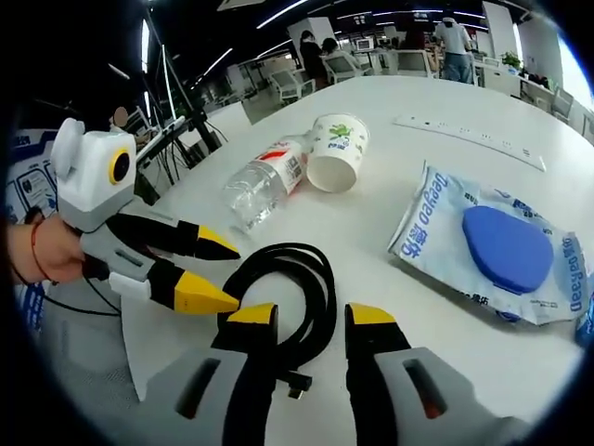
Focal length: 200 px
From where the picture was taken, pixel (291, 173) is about 21.6 cm away.
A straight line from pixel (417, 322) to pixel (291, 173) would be 18.9 cm long.
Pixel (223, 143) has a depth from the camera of 168.3 cm.
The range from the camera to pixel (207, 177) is 38.4 cm.
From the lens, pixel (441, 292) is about 10.8 cm away.
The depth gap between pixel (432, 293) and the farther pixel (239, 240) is 10.0 cm.
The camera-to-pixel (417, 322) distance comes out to 10.1 cm.
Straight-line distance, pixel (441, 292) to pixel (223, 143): 196.8 cm.
